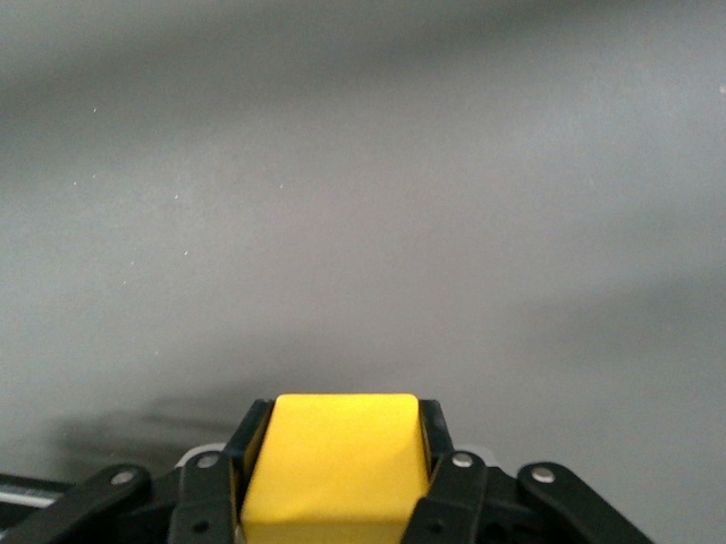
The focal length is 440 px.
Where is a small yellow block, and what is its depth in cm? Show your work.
Position in the image: (342, 476)
Edge pixels: (254, 469), (425, 469)
Apparent span = 425 - 254 = 171 px
Real span ≈ 4.6 cm
Distance from the camera = focal length · real span / apparent span = 440 · 4.6 / 171 = 11.8 cm
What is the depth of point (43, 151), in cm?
43.2
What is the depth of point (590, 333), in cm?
42.4
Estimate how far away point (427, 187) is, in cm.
41.1
